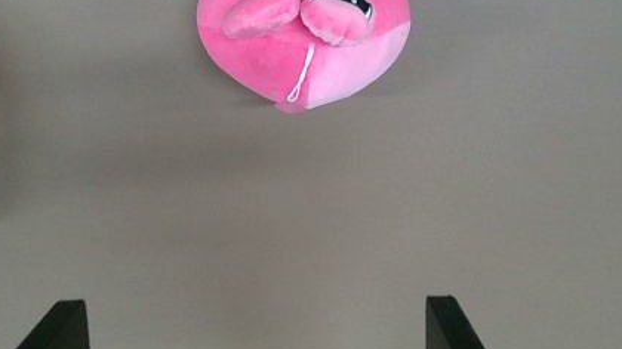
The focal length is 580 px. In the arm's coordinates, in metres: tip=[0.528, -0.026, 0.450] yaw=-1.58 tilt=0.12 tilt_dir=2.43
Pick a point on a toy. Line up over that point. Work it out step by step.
Toy: pixel (305, 21)
Where the gripper would land: (308, 91)
Gap right in the image ≈ 0.000 m
Gap up in the image ≈ 0.062 m
Image right, in the arm's axes = (cos(yaw), sin(yaw)) = (cos(-1.58), sin(-1.58)) = (-0.009, -1.000)
Image up, in the arm's axes = (-sin(yaw), cos(yaw)) = (1.000, -0.009)
Move = gap right × image right + gap up × image up = 0.000 × (-0.009, -1.000) + 0.062 × (1.000, -0.009) = (0.062, -0.001) m
New position = tip + move = (0.528, -0.026) + (0.062, -0.001) = (0.590, -0.027) m
Length of the move = √(0.062² + (-0.001)²) = 0.062 m
Already lined up (within 0.02 m)? 0.062 ≥ 0.02, so no
